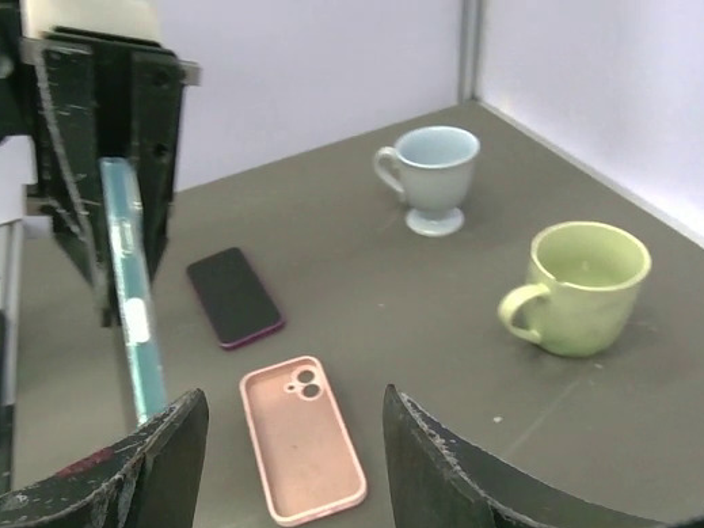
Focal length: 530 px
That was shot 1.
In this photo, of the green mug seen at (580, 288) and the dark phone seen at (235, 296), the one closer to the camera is the green mug.
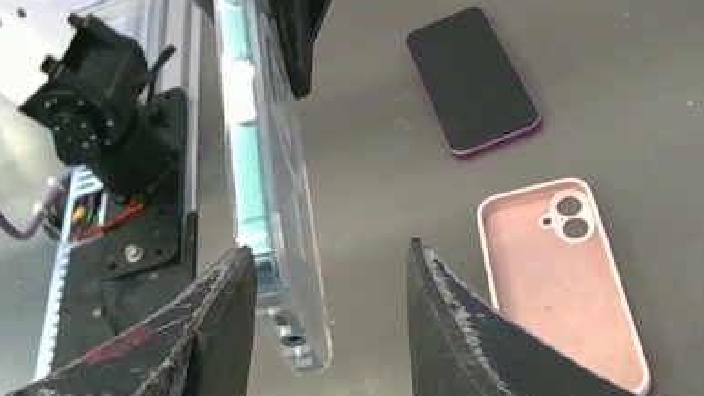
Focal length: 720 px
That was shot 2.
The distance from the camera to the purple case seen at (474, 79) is 56.2 cm.
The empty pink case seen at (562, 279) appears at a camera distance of 44.1 cm.
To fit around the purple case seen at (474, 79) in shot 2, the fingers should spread 6.8 cm.
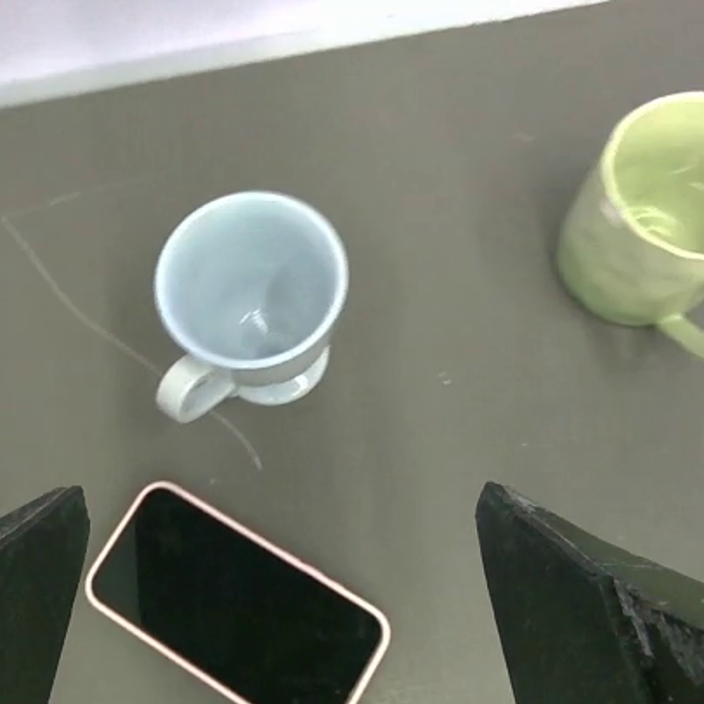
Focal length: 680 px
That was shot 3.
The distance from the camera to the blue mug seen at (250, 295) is 36.9 cm.
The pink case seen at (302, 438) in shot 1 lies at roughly 44.6 cm from the camera.
